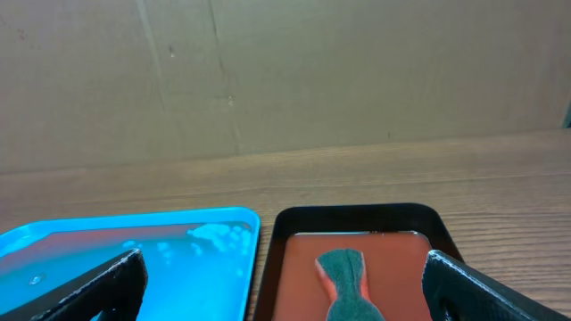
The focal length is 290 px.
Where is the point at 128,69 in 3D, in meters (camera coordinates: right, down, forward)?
(-0.326, -0.191, 0.609)

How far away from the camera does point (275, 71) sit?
58.5 centimetres

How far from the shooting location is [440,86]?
1.860 feet

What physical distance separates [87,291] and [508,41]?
694 millimetres

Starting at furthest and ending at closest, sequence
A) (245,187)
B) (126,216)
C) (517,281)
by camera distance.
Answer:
(245,187), (126,216), (517,281)

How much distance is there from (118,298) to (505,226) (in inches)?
16.48

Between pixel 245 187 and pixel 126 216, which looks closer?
pixel 126 216

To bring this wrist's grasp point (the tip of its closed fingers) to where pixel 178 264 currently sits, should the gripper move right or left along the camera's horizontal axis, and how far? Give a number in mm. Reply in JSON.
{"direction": "left", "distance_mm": 129}

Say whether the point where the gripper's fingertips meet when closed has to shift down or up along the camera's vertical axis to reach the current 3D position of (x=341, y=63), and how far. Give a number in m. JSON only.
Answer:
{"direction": "up", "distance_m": 0.222}

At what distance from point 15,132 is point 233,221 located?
65.6 centimetres

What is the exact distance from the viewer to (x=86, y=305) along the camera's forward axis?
68 mm

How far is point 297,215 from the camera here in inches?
14.59

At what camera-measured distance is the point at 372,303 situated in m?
0.276

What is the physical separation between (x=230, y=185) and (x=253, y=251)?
211 millimetres

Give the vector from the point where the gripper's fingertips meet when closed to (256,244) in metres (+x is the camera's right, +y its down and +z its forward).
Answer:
(-0.032, 0.071, 0.262)

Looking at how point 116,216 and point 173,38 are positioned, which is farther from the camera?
point 173,38

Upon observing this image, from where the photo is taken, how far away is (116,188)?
581mm

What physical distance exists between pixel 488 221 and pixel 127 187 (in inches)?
24.14

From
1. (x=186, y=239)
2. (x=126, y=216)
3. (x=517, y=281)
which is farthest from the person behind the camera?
(x=126, y=216)

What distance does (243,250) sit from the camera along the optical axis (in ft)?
1.211

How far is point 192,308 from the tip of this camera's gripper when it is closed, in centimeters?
25.4

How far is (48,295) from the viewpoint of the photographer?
0.063 m

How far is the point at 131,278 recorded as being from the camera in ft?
0.286

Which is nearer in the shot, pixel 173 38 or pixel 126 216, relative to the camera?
pixel 126 216

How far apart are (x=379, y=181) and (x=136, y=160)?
1.834ft

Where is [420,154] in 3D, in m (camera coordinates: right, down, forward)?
(0.262, -0.009, 0.550)

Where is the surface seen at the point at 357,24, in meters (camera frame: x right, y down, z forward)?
(0.138, -0.250, 0.535)
